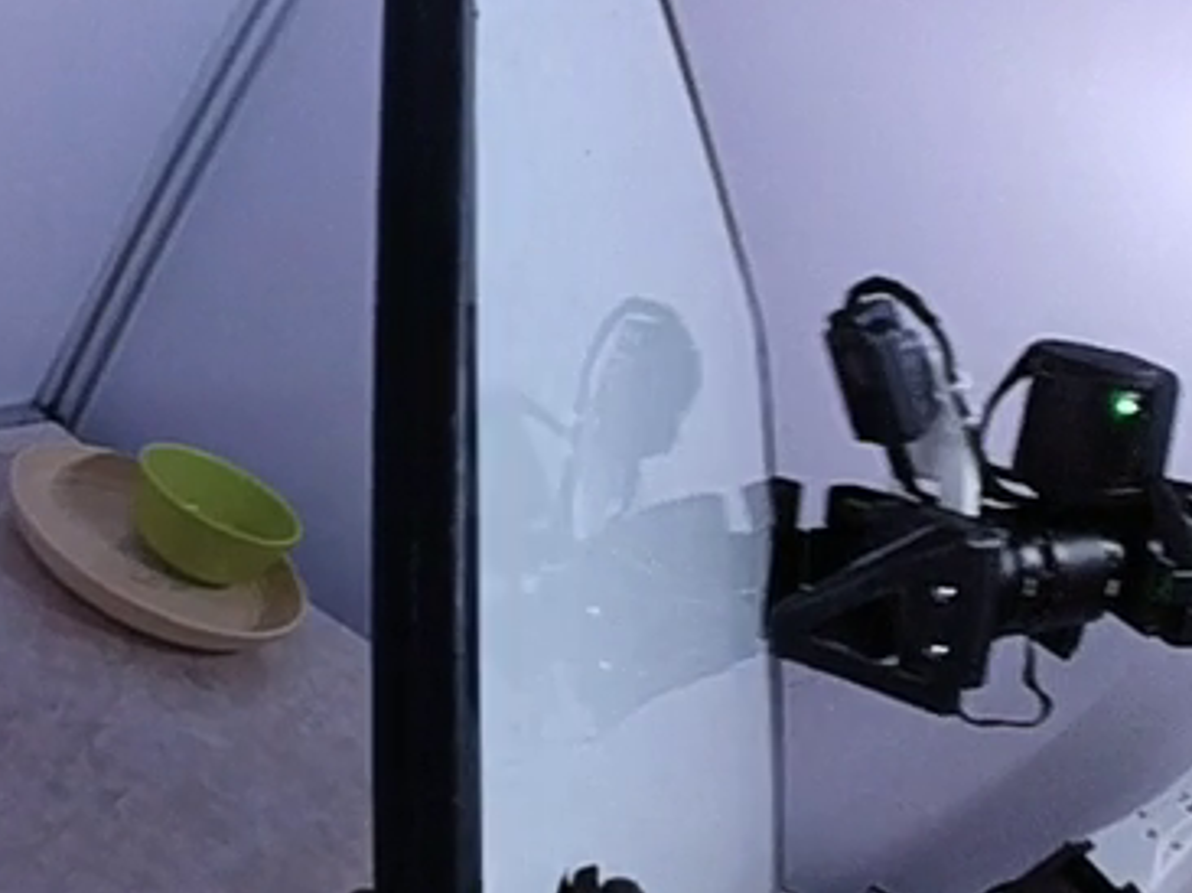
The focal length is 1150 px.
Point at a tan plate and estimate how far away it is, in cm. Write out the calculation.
Pixel: (73, 490)
Endpoints: (13, 468), (272, 638)
Size in the image = sqrt((272 - 13)**2 + (638 - 468)**2) = 310 px
Physical size ~ 18.7 cm
Depth = focal length * physical size / size in the image = 1150 * 18.7 / 310 = 69.4 cm
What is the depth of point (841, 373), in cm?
43.0
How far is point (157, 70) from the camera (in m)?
0.770
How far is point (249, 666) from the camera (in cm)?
64.1
